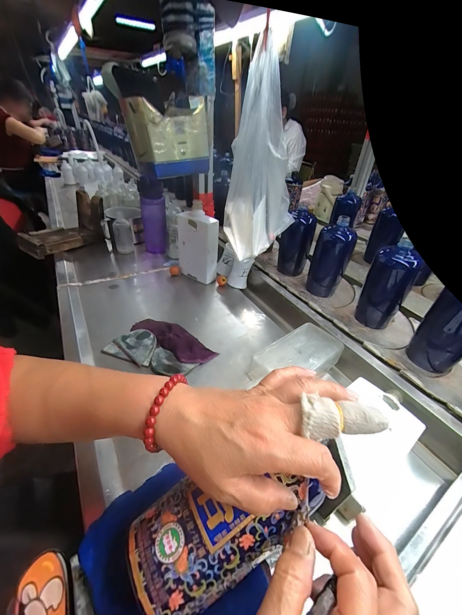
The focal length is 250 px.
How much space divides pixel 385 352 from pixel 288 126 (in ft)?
6.93

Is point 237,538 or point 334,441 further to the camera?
point 334,441

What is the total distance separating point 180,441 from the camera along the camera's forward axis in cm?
18.1

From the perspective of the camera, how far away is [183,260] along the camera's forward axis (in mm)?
715

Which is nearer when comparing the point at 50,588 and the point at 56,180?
the point at 50,588

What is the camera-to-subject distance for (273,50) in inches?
14.74

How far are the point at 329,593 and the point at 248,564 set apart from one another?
0.06 meters

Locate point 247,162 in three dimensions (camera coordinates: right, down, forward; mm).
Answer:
(28, -248, 431)

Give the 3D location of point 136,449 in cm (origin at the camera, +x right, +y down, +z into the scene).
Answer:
(-12.6, 19.1, 33.8)

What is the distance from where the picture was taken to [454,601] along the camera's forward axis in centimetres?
24.8

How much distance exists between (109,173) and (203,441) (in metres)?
1.72

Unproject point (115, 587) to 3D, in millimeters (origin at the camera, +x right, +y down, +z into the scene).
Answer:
(-98, 239, 214)

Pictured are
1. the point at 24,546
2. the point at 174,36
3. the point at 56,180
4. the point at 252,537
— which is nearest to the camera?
the point at 252,537

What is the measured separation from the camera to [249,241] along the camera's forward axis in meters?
0.49

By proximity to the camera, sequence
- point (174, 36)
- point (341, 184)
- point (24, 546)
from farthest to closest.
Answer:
1. point (341, 184)
2. point (174, 36)
3. point (24, 546)

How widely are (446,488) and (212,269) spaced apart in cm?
60.2

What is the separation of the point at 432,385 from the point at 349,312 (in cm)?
21.9

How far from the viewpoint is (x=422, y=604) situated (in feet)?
0.80

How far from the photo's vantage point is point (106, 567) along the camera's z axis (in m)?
0.22

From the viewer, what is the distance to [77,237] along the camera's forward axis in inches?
31.72

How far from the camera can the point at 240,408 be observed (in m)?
0.19

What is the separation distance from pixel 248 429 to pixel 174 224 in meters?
0.70

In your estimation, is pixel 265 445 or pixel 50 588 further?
pixel 50 588
